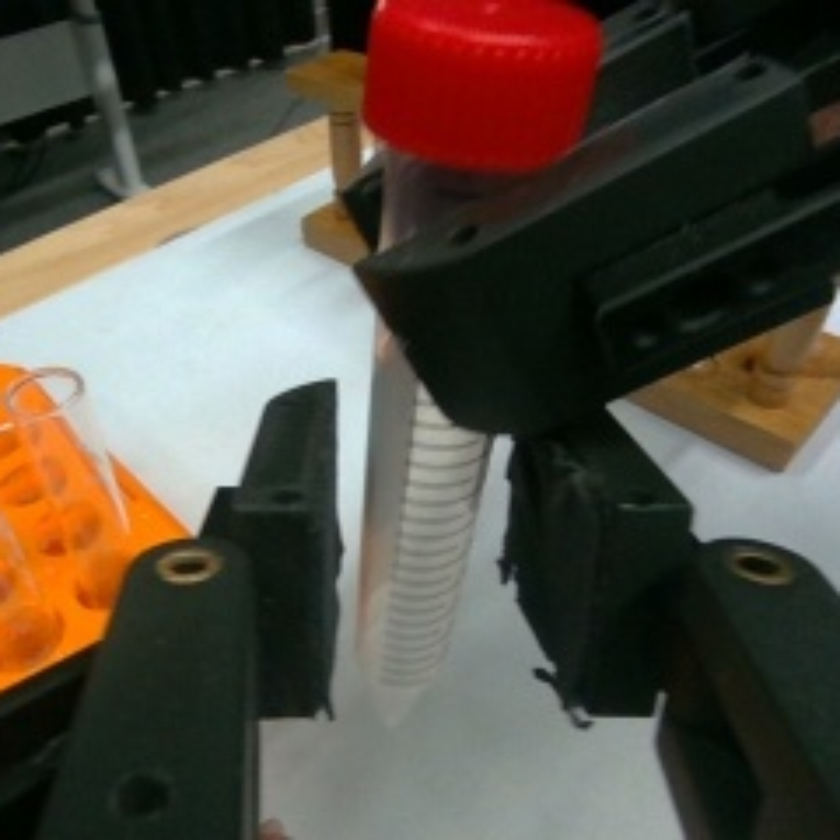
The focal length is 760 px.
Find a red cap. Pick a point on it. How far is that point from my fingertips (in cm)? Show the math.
Where the fingertips would meet: pixel (421, 471), depth ≈ 11.4 cm
Red cap: pixel (484, 64), depth ≈ 6.2 cm
Forward = object depth - fingertip depth = 6.2 - 11.4 = -5.2 cm
Right of the fingertips ≈ 0.1 cm
Down from the fingertips ≈ -3.7 cm
Straight-line distance = √(forward² + right² + down²) = √((-5.2)² + 0.1² + (-3.7)²) = 6.4 cm
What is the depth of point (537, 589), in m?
0.09
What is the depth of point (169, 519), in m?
0.20
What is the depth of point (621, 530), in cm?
6.9
